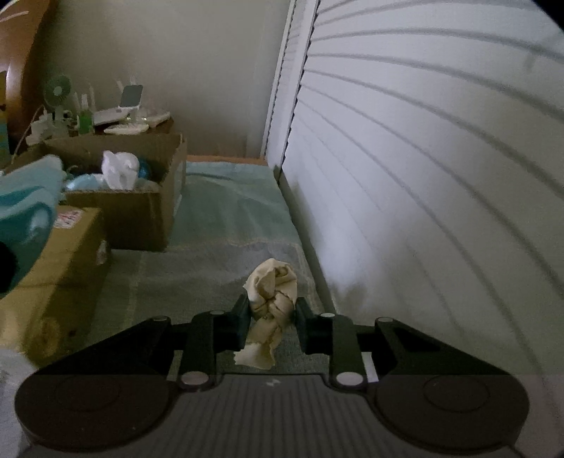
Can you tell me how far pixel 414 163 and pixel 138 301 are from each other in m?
0.21

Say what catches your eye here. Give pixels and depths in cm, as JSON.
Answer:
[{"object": "closed cardboard box", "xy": [63, 254], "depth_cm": 12.8}, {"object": "crumpled beige cloth", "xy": [270, 289], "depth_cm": 13.8}, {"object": "wooden nightstand", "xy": [164, 126], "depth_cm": 71.1}]

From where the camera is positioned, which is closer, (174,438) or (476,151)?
(174,438)

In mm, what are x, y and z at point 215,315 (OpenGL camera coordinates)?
(-22, -28, -96)

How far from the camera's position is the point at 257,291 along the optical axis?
0.447 ft

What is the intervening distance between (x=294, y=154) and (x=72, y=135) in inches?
27.89

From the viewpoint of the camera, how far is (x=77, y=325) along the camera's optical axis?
132 mm

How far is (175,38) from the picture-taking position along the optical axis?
622mm

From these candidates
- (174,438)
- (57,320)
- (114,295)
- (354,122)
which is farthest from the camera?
(354,122)

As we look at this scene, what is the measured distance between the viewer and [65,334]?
0.378 ft

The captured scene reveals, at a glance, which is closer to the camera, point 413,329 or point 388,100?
point 413,329

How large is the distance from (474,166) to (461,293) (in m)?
0.06

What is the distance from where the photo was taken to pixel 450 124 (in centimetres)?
9.9

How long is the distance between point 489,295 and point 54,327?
21.6cm

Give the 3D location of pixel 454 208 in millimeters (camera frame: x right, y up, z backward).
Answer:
(85, 16, -101)

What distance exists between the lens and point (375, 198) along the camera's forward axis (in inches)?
6.74

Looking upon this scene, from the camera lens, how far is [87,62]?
58.0cm

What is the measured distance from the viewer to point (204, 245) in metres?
0.24
